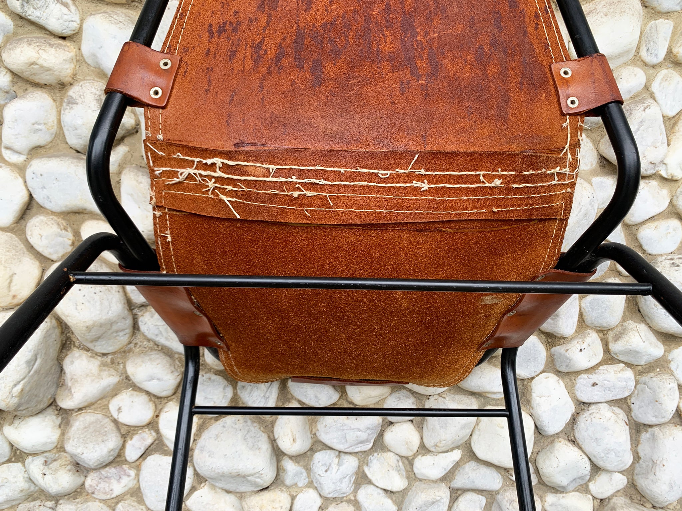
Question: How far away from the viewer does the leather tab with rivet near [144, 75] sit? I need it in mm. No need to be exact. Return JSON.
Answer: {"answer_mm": 552}

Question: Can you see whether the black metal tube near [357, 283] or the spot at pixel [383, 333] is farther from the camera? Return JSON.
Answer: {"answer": "spot at pixel [383, 333]"}

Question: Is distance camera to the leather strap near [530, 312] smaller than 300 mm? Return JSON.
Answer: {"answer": false}

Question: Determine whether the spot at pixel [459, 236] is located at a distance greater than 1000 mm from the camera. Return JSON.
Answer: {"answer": false}

